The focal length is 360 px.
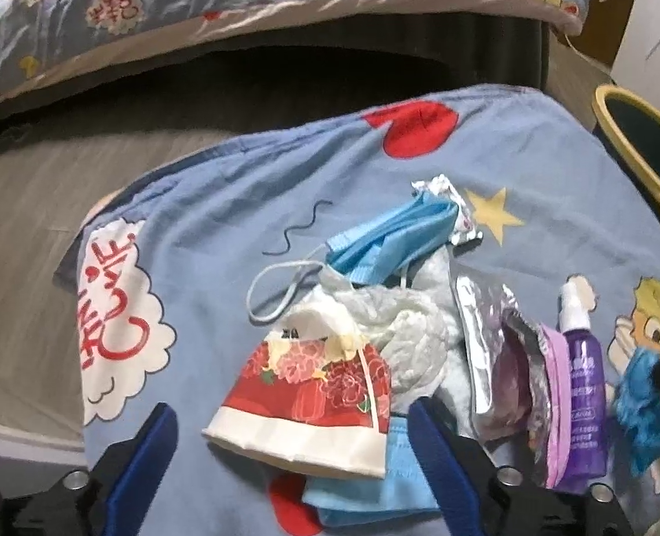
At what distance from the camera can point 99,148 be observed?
2.249ft

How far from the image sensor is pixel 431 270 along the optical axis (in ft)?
0.612

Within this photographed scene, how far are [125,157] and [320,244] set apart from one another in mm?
642

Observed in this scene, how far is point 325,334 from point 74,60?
88.7 centimetres

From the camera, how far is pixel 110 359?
0.609 ft

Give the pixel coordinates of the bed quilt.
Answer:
[118,2]

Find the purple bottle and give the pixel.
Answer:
(581,395)

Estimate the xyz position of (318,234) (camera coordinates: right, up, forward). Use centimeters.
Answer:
(-0.8, 2.3, 24.1)

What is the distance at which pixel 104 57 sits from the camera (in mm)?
571

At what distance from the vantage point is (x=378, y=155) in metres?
0.271

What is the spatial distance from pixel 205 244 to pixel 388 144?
16.1 cm

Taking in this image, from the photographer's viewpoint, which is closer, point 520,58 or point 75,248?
point 75,248

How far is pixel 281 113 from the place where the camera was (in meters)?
0.679

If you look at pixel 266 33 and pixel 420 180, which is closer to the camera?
pixel 420 180

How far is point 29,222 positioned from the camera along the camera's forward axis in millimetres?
594

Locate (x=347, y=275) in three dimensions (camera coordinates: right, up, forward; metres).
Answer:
(0.010, -0.004, 0.202)

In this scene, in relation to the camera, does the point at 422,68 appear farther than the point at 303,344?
Yes

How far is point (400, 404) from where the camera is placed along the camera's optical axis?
0.171 meters

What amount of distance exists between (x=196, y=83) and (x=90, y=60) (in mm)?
280
